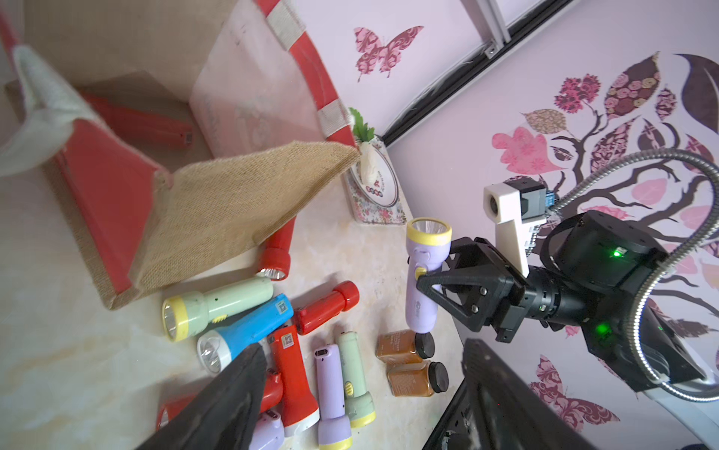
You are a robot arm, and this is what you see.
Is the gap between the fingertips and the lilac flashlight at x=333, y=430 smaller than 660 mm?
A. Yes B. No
A
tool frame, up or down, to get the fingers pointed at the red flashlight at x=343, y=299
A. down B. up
A
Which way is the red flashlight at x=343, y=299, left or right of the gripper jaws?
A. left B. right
A
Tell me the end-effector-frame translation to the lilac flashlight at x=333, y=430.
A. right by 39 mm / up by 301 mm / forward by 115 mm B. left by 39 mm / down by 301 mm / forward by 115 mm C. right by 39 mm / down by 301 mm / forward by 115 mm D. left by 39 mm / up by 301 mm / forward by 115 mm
B
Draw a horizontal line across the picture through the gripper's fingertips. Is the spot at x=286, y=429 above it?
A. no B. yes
A
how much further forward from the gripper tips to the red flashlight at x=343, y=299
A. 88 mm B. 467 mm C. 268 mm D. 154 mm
C
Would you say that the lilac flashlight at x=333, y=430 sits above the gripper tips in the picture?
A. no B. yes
A
